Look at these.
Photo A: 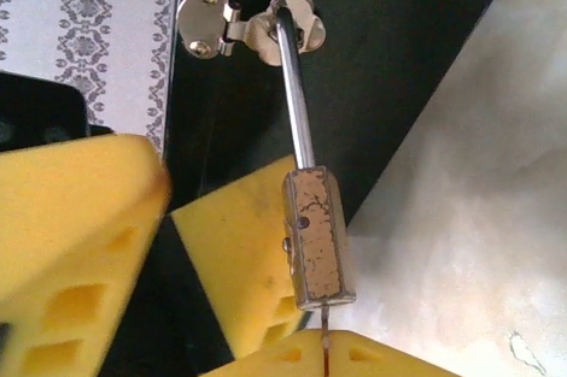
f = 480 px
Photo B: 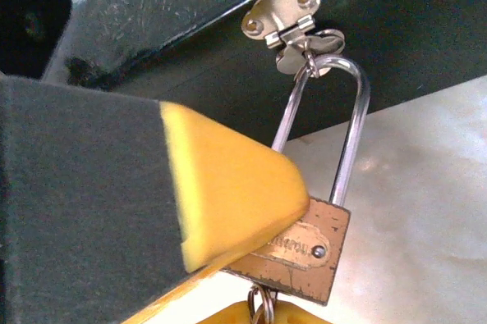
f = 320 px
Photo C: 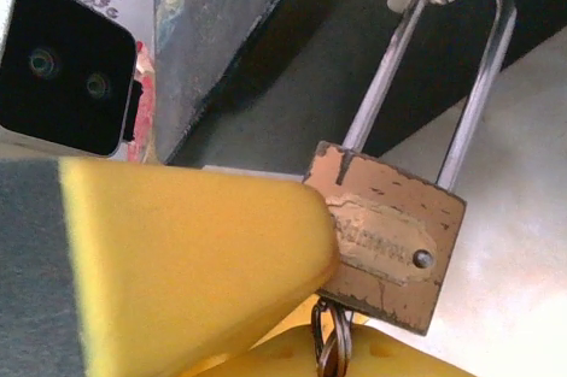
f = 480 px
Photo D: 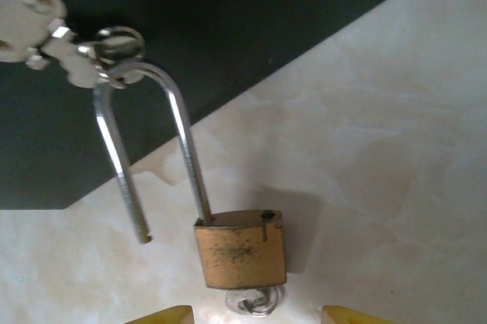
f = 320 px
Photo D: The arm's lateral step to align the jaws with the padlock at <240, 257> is 0.6 centimetres to the left.
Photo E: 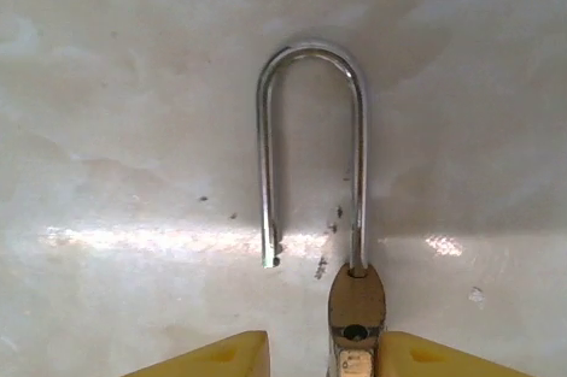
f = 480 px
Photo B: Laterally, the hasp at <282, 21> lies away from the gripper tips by 0.7 centimetres to the right.
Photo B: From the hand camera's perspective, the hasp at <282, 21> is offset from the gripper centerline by 7.8 centimetres up.
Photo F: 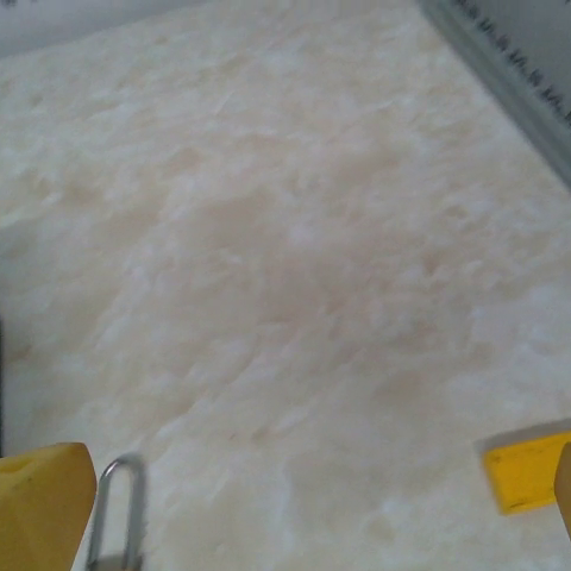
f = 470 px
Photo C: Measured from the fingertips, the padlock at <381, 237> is 2.9 centimetres away.
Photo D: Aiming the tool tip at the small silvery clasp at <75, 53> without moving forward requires 4.3 centimetres to the left and 7.1 centimetres up.
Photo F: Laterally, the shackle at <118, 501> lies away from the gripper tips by 11.0 centimetres to the left.
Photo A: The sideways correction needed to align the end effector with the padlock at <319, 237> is 0.1 centimetres to the left.
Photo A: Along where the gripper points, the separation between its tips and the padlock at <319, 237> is 0.6 centimetres.
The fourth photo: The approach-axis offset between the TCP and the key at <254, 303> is 2.9 centimetres.
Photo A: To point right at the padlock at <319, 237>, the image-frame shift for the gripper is up.
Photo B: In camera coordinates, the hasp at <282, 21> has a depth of 9.1 centimetres.
